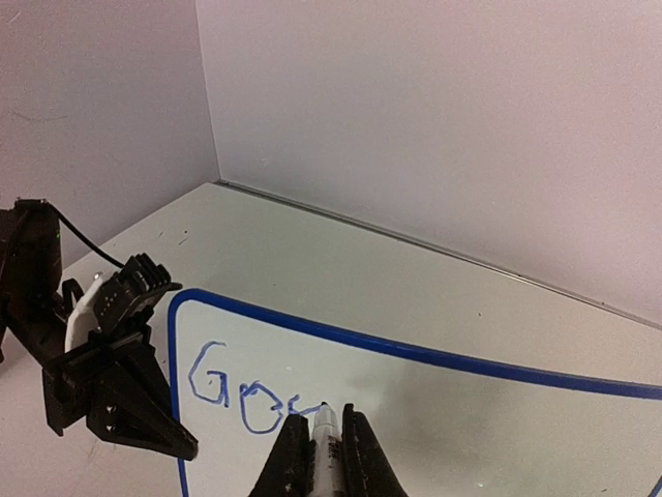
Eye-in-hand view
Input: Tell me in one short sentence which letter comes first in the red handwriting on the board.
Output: The handwriting is blue, not red, and its first letter is G.
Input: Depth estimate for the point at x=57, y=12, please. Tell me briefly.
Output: Maybe 381mm.
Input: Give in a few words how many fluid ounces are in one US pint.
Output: 16 fluid ounces
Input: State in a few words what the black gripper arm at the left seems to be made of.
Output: Black plastic, perhaps with metal parts
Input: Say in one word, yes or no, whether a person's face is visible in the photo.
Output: No
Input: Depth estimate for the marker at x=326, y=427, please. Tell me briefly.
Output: 87mm.
